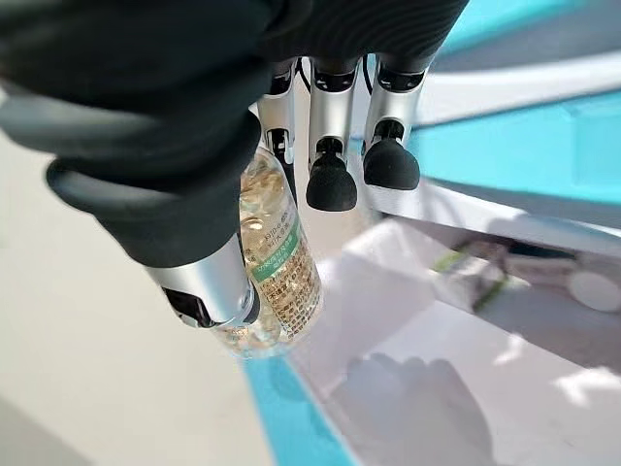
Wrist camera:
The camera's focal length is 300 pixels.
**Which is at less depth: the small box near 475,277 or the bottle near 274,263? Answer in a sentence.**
Weighing the small box near 475,277 against the bottle near 274,263 for camera distance, the nearer is the bottle.

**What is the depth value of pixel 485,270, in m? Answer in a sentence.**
The image puts pixel 485,270 at a depth of 0.280 metres.

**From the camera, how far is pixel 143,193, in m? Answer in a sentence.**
Pixel 143,193 lies at roughly 0.041 metres from the camera.

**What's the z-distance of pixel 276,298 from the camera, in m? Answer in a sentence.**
Pixel 276,298 sits 0.104 metres from the camera.

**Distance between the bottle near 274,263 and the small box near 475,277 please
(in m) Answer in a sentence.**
The bottle near 274,263 and the small box near 475,277 sit about 0.251 metres from each other.

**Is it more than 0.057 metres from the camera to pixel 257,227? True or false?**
true

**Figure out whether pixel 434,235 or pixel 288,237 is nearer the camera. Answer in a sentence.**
Of pixel 288,237 and pixel 434,235, nearest the camera position is pixel 288,237.

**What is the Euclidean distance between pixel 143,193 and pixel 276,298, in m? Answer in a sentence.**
As the crow flies, pixel 143,193 to pixel 276,298 is 0.070 metres.

